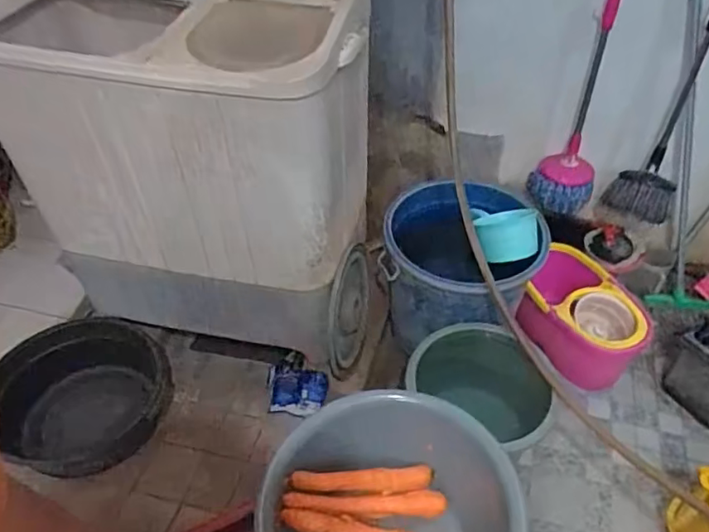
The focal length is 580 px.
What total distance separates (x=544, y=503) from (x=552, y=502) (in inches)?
0.77

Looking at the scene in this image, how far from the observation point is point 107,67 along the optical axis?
986 millimetres

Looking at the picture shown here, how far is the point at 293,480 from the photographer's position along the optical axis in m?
0.711

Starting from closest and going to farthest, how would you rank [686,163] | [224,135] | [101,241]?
[224,135], [101,241], [686,163]

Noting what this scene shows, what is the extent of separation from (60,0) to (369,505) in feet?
3.956

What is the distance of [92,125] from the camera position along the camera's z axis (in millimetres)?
1083

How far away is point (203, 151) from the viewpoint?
1056mm

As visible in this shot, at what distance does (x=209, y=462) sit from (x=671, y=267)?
1516mm

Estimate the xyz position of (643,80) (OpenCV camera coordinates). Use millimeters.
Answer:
(814, -521, 1610)

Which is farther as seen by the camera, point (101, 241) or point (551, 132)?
point (551, 132)

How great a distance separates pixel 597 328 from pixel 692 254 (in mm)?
562

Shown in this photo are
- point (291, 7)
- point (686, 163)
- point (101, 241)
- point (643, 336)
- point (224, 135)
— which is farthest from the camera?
point (686, 163)

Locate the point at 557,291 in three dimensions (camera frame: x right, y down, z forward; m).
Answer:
(0.609, 0.076, 1.712)

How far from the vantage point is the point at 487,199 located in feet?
5.469

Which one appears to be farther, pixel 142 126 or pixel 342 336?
pixel 342 336

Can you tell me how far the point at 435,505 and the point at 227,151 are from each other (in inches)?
26.59

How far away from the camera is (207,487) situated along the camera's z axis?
1470mm

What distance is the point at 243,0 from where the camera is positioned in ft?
3.888

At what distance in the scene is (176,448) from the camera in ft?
4.951

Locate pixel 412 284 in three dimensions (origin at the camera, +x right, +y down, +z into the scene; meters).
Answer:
(0.155, 0.050, 1.523)

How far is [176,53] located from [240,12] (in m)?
0.258

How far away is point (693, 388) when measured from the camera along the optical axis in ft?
4.937
